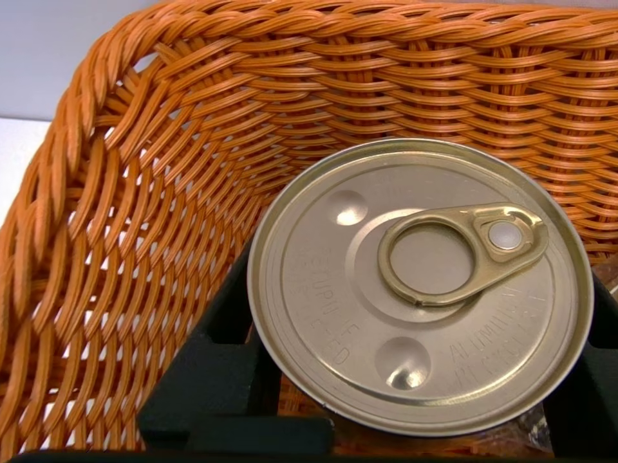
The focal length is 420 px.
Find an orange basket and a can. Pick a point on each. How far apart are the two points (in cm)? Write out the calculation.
Orange basket: pixel (615, 98), depth ≈ 13.8 cm
Can: pixel (420, 281), depth ≈ 7.8 cm
Offset across the image ≈ 9.0 cm
Depth offset = 13.8 − 7.8 = 6.0 cm
Distance = √(offset across the image² + depth offset²) = √(9.0² + 6.0²) = 10.8 cm
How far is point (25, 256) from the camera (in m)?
0.109
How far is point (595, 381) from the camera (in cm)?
7.2
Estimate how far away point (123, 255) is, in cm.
13.6
